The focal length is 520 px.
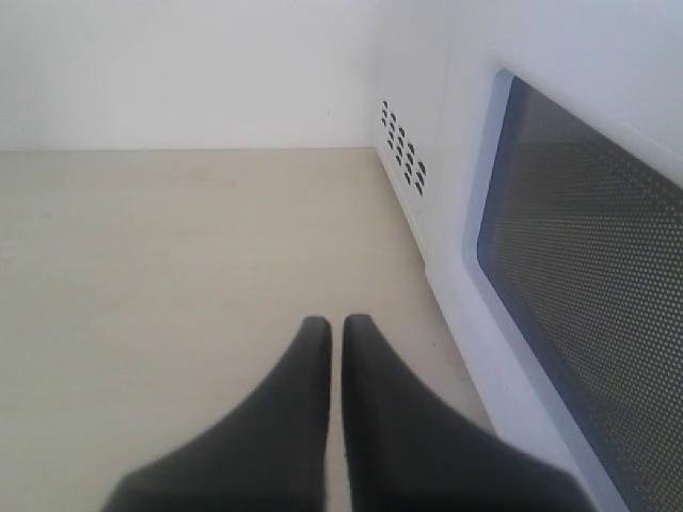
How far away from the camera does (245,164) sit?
640 mm

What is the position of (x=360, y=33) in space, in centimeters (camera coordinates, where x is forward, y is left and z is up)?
(60.6, -2.4, 22.8)

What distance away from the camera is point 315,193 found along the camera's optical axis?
0.59 meters

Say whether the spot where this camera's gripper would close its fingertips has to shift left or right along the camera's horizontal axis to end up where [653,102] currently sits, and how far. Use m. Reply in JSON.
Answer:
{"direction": "right", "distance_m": 0.103}

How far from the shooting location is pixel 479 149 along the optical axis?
0.34 m

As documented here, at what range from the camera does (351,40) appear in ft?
2.00

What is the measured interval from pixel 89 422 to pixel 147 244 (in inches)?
7.71

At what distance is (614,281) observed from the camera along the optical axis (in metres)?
0.21

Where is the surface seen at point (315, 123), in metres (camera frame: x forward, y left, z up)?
(0.663, 0.030, 0.138)

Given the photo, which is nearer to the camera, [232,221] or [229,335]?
[229,335]

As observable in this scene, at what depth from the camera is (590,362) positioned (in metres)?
0.23

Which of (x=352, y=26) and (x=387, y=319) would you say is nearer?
(x=387, y=319)

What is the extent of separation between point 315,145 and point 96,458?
46.1 cm

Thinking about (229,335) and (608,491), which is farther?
(229,335)

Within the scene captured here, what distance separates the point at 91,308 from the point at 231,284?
10.7 cm

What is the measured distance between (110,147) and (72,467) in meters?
0.45

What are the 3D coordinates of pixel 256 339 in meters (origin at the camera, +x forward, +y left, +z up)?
(0.390, 0.061, -0.080)

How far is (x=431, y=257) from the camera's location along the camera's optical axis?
409mm

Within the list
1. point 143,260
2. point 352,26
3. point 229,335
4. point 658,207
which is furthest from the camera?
point 352,26

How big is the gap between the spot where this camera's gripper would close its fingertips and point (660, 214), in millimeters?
136

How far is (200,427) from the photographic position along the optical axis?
0.33 meters

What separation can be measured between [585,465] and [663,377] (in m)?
0.06

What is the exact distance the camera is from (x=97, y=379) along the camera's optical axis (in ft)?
1.16

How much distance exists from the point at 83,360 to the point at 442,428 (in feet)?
1.17

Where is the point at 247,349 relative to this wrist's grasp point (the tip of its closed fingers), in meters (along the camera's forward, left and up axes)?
(0.261, 0.069, -0.053)

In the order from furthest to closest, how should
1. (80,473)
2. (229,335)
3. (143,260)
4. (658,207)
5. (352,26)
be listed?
(352,26) → (143,260) → (229,335) → (80,473) → (658,207)

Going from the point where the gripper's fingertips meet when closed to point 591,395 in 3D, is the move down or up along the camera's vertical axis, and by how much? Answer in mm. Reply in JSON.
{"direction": "down", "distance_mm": 38}
